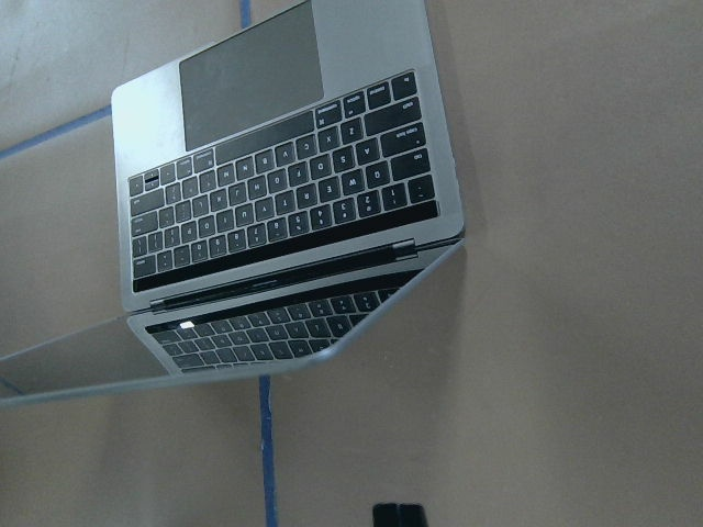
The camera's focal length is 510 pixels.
Checking: how far is the spot at pixel [588, 147] from the keyboard at pixel [286, 209]? Looks like 20.6 centimetres.
The keyboard at pixel [286, 209] and the spot at pixel [680, 506]: which of them is farther from the lens? The keyboard at pixel [286, 209], by depth.
Say whether the spot at pixel [321, 193] is located less than 20 centimetres from the camera that shot this. No
Distance of the spot at pixel [473, 402] from the lens? It's 30.9 centimetres away.
what is distance of the spot at pixel [588, 147] to the camera About 29.8 centimetres.
From where the camera stands, is the spot at pixel [137, 404] or the spot at pixel [653, 445] closer? Should be the spot at pixel [653, 445].
Measure the spot at pixel [473, 402] to the spot at pixel [364, 226], straight line. Approximately 13.3 centimetres.
